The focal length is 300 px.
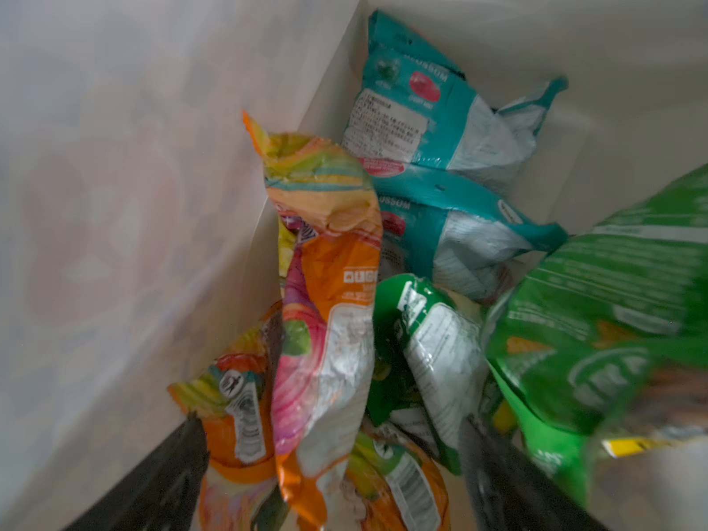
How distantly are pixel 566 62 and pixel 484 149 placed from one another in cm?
5.0

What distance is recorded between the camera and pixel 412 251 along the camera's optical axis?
16.3 centimetres

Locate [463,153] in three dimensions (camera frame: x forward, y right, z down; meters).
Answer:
(0.163, 0.058, -0.056)

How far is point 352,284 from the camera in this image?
10.0 centimetres

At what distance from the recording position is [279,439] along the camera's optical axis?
0.096 m

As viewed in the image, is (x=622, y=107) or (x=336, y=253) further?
(x=622, y=107)

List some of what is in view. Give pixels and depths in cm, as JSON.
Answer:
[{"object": "orange packet", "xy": [324, 322], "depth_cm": 9.9}, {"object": "snacks", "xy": [429, 350], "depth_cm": 13.9}]

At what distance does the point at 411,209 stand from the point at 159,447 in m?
0.139

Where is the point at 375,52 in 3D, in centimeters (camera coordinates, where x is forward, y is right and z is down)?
(16.3, 1.1, -10.9)

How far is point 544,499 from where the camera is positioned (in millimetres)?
65

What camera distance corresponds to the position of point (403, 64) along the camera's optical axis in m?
0.158

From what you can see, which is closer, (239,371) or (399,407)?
(239,371)

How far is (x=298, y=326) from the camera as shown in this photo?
9.8 centimetres

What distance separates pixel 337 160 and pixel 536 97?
135mm

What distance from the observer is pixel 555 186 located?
0.660ft

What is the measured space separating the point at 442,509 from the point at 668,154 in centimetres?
18.0

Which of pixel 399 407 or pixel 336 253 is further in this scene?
pixel 399 407

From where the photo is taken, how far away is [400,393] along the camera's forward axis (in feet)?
0.533
